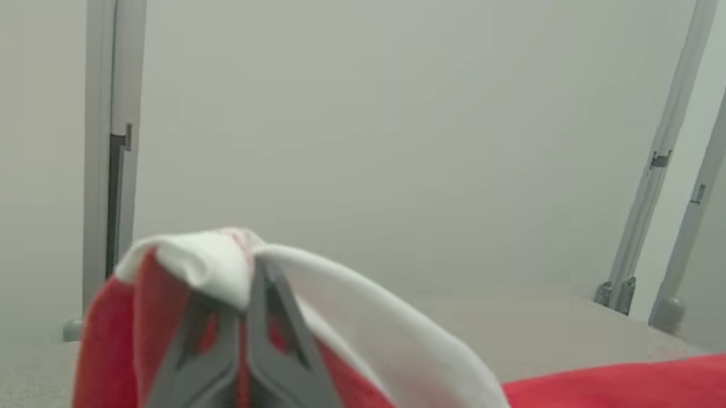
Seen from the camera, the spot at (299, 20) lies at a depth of 780 mm.
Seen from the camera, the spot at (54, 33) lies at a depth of 625 mm.
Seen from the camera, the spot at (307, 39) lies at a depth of 794 mm.
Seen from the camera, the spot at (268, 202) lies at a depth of 836 mm.
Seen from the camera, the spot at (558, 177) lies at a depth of 1118 mm.
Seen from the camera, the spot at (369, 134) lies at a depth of 887 mm.
